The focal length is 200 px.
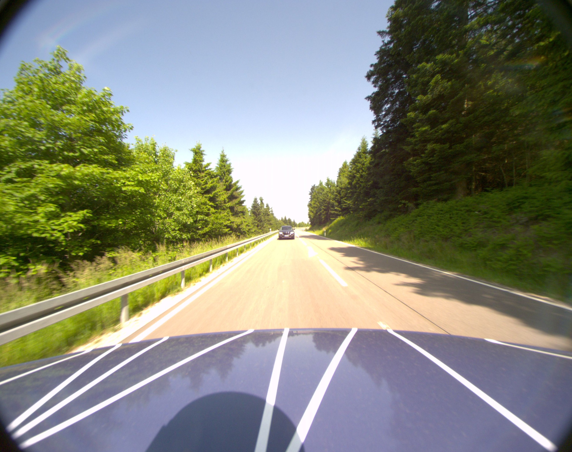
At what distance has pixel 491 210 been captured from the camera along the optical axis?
8.84 meters

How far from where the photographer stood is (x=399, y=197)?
17.7 meters

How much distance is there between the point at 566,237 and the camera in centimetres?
596

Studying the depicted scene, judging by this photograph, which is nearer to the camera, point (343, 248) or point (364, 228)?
point (343, 248)

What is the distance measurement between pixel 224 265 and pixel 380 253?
9.02 meters

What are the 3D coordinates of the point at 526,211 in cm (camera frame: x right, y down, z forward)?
(1047, -71, 878)

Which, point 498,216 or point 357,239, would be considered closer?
point 498,216

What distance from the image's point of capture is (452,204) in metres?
11.2

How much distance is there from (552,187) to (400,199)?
9075mm

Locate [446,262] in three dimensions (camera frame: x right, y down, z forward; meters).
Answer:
(6.63, 1.42, 8.36)

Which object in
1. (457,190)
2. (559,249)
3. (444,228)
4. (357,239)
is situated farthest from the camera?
(357,239)

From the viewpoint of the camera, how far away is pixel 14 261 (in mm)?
6299

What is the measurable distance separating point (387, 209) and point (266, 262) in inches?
743

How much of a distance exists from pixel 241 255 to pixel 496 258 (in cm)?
1132

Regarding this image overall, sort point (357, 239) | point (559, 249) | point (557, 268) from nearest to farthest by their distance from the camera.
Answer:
point (557, 268) → point (559, 249) → point (357, 239)

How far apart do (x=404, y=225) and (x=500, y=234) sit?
20.5ft

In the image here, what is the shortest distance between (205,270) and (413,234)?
12515 millimetres

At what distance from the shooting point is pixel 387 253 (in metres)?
11.8

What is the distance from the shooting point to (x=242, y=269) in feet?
26.8

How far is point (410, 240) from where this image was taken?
12394mm

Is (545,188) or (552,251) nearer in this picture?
(552,251)

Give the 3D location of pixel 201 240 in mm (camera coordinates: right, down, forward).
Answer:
(-9259, 1265, 21732)

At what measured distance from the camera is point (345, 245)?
1653 centimetres
